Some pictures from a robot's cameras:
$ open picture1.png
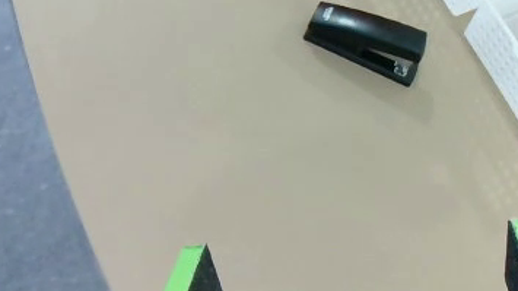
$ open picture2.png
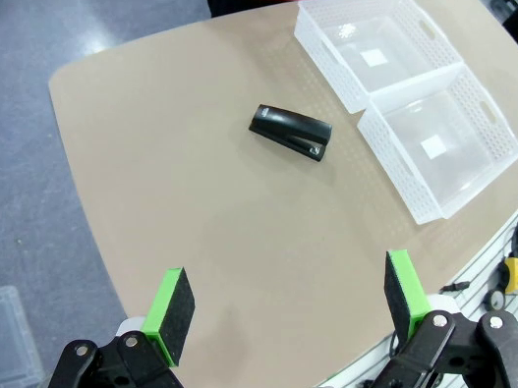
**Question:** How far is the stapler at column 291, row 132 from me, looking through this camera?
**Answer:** From where the picture was taken, the stapler at column 291, row 132 is about 50.0 centimetres away.

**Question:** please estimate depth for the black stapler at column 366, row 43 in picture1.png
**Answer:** The camera is separated from the black stapler at column 366, row 43 in picture1.png by 50.0 centimetres.

